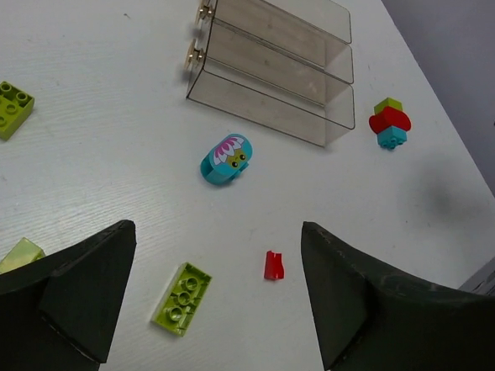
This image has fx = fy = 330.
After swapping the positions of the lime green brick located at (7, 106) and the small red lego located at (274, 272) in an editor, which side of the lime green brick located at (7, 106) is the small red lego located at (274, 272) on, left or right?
left
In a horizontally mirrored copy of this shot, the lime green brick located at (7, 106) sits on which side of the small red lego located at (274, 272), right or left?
right
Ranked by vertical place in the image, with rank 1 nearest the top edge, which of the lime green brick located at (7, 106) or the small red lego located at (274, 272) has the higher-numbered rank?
the small red lego
